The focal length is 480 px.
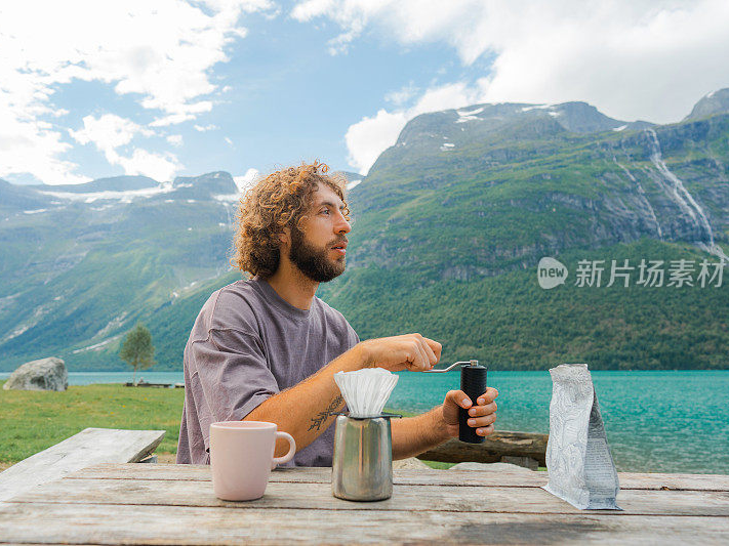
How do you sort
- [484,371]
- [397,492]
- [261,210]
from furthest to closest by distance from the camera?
[261,210] → [484,371] → [397,492]

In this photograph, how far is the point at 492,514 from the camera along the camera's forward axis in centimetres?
112

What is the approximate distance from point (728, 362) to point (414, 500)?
9682cm

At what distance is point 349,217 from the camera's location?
9.04 ft

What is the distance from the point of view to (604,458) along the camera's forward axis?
124 cm

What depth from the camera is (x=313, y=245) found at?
7.94 ft

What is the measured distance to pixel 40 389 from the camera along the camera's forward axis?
775 inches

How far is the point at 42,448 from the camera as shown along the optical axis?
817 centimetres

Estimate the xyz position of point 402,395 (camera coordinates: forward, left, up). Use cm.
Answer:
(3462, -268, -880)

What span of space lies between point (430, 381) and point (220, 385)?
6180 cm

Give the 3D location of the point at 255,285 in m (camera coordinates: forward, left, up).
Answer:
(2.35, 0.53, -0.06)

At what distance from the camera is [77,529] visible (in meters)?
0.94

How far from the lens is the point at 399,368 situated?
62.9 inches

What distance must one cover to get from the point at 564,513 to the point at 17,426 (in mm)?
12257

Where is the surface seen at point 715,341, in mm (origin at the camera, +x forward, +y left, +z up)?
(80337, -57281, -11260)

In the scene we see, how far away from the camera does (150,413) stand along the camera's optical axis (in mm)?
14793

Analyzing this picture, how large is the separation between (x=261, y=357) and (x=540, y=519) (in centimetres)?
125

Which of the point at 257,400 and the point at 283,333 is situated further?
the point at 283,333

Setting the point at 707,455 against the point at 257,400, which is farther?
the point at 707,455

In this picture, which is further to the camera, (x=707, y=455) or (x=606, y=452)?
(x=707, y=455)

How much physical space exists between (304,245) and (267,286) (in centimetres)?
28

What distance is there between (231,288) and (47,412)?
44.6 feet

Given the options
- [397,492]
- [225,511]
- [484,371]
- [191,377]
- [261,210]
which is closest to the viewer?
[225,511]
